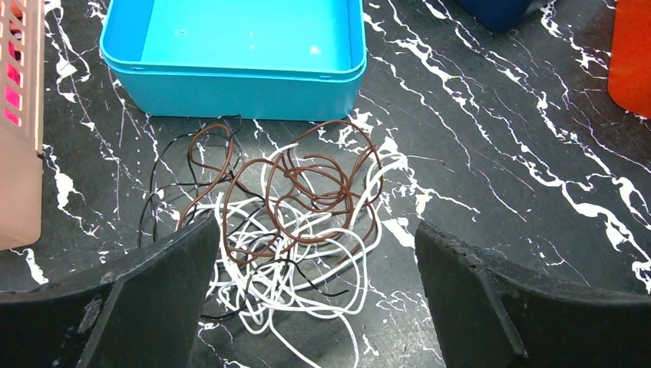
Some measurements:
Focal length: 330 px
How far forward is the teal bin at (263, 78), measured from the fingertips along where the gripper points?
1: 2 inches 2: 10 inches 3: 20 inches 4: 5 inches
4: 5 inches
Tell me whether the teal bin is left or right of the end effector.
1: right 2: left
2: left
